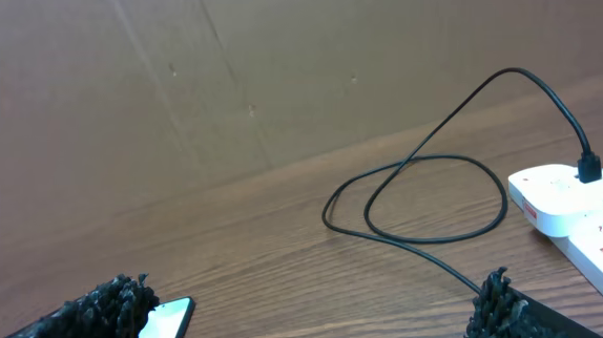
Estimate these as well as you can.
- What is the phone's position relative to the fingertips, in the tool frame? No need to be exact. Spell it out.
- Left: six inches, down: nine inches, forward: seven inches
